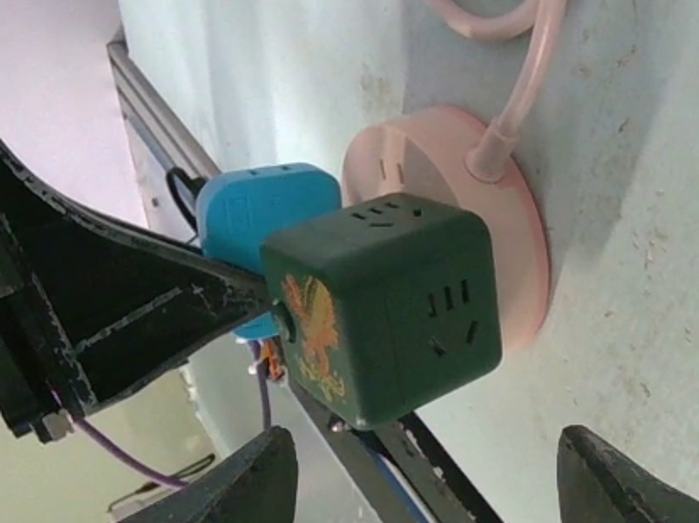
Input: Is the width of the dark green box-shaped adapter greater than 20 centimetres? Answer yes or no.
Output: No
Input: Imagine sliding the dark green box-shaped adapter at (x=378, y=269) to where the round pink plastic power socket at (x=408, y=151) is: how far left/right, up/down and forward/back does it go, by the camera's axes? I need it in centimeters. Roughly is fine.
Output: Right: 1 centimetre; up: 5 centimetres; forward: 5 centimetres
